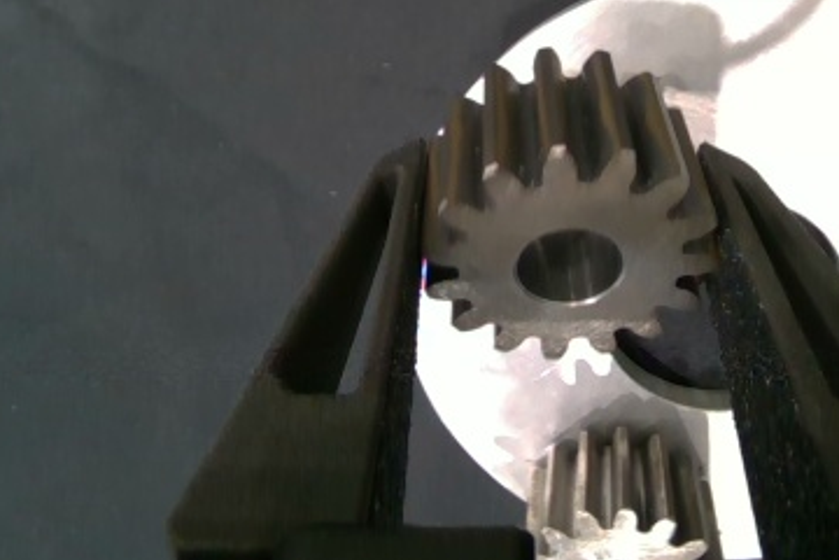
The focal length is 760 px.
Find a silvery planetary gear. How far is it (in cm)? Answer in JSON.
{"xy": [572, 213], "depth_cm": 10.3}
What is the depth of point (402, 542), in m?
0.06
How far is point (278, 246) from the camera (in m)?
0.17
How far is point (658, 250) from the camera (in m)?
0.11
